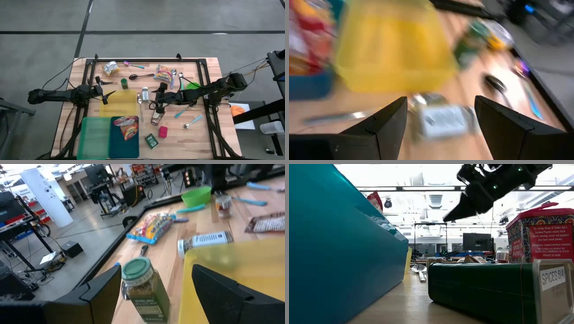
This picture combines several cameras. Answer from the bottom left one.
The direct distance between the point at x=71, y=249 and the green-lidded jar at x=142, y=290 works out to 3.2 m.
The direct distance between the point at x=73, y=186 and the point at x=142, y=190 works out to 2.7 m.
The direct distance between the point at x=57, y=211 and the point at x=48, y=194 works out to 0.6 m.
